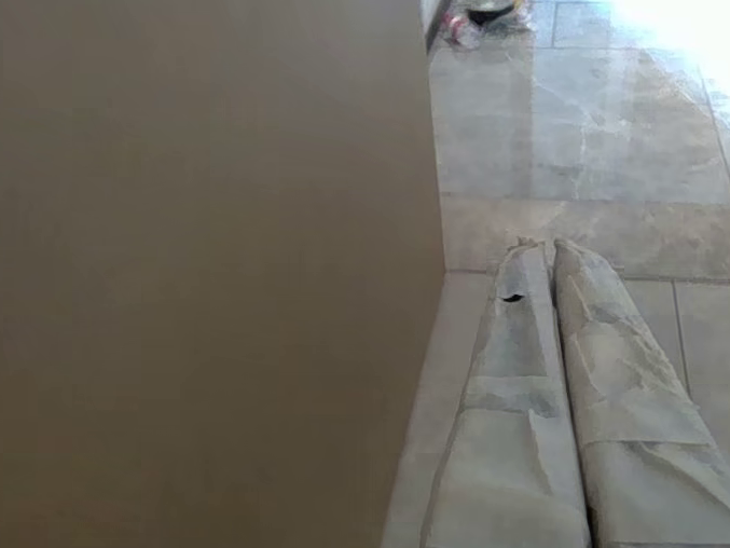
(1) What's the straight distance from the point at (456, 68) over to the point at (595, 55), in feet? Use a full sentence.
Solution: distance from the point at (456, 68) to the point at (595, 55) is roughly 1.3 ft
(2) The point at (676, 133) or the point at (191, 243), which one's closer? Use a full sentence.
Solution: Depth-wise, of the point at (191, 243) and the point at (676, 133), the nearer is the point at (191, 243).
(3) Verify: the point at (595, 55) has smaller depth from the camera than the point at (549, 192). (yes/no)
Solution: no
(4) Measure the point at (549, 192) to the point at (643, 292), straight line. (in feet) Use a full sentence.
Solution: The distance from the point at (549, 192) to the point at (643, 292) is 1.2 ft.
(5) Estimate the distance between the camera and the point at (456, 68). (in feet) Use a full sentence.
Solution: In this image, the depth of the point at (456, 68) is roughly 6.5 ft.
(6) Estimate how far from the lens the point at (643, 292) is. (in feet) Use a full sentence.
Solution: Looking through the camera, the point at (643, 292) is about 3.8 ft away.
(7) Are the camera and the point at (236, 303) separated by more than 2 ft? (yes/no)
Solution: no
